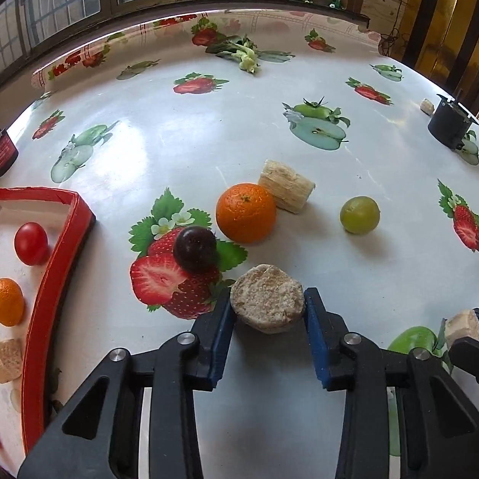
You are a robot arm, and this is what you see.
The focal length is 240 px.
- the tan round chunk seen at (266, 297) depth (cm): 10.5
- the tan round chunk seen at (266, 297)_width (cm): 3.3
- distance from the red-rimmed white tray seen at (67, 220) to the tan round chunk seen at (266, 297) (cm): 13.1
